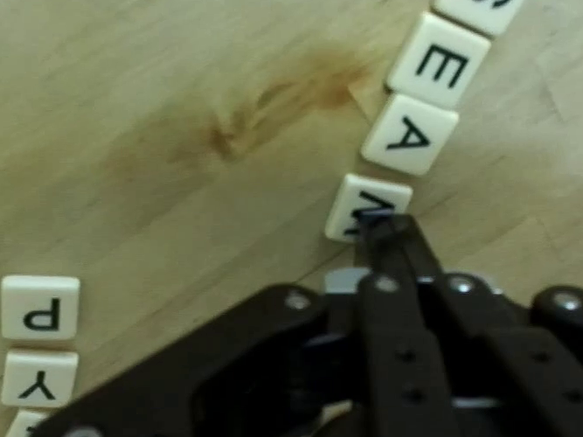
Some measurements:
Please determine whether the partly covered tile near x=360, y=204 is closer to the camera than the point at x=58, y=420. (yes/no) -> no
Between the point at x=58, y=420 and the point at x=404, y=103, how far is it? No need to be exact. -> The point at x=404, y=103 and the point at x=58, y=420 are 4 inches apart.
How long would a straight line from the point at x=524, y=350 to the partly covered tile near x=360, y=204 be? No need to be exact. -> The vector from the point at x=524, y=350 to the partly covered tile near x=360, y=204 has a length of 3 inches.
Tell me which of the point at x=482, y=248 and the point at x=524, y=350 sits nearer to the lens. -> In this photo, of the point at x=482, y=248 and the point at x=524, y=350, the one closer to the camera is the point at x=524, y=350.
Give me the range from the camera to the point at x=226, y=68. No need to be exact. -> The point at x=226, y=68 sits 6 inches from the camera.
